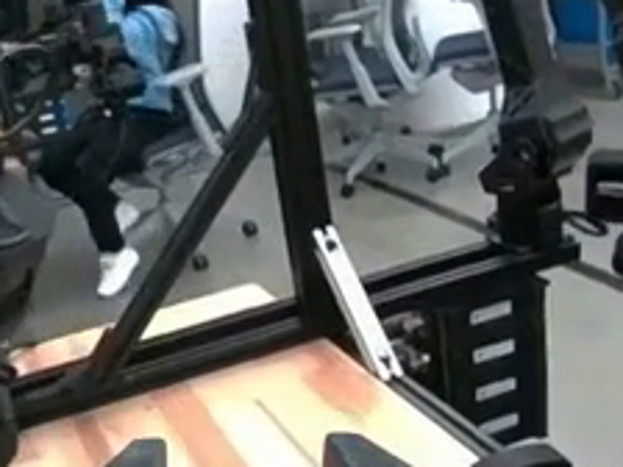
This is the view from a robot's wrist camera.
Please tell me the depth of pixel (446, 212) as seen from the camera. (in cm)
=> I'd say 374.2 centimetres.
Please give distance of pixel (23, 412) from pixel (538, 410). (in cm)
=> Around 54.2 centimetres, point to point.
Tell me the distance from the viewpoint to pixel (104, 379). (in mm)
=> Roughly 805 millimetres from the viewpoint.
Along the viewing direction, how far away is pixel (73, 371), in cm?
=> Somewhere near 81.1 centimetres.
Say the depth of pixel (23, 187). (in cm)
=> Pixel (23, 187) sits about 55.0 centimetres away.
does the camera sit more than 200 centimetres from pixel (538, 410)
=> no
